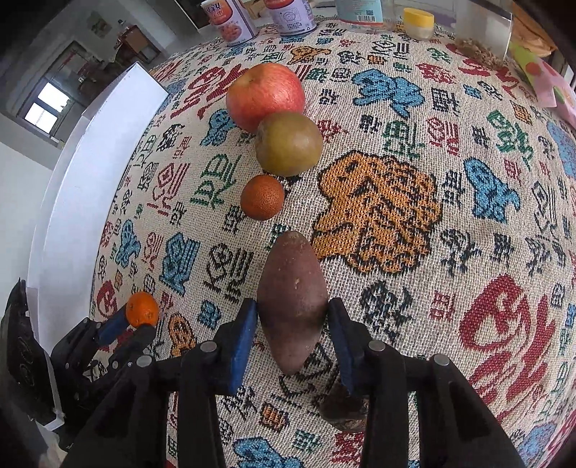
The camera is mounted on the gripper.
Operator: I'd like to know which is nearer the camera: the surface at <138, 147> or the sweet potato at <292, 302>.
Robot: the sweet potato at <292, 302>
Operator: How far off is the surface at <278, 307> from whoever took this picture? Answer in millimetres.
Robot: 107 mm
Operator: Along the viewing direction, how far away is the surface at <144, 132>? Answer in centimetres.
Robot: 26.8 cm
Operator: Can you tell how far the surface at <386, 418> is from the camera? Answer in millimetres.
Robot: 43 mm
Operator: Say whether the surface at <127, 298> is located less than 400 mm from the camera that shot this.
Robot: yes
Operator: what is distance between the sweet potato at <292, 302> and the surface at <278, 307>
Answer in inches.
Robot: 0.3 in
